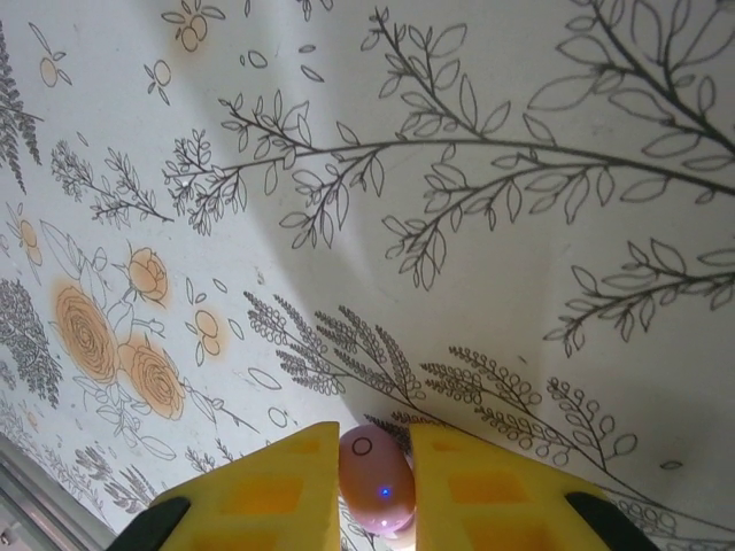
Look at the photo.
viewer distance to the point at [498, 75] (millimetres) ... 68
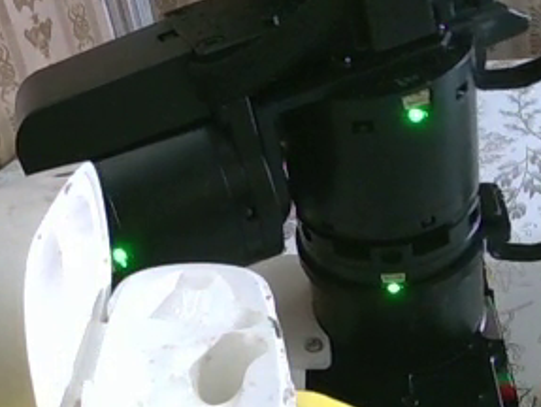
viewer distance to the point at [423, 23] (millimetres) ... 170
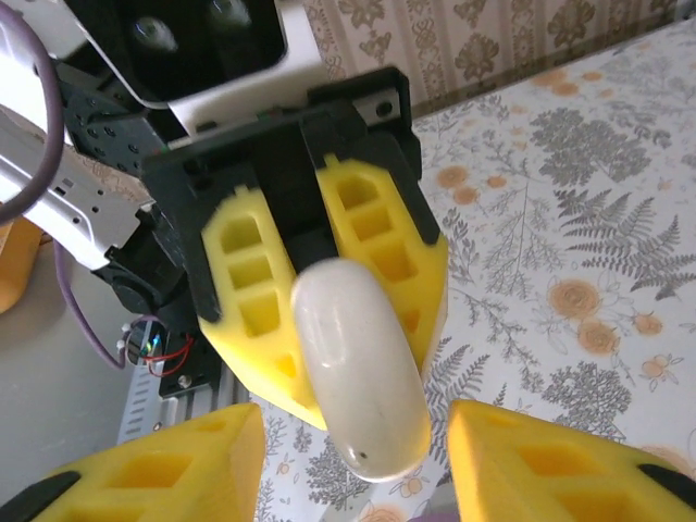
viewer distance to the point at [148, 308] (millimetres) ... 425
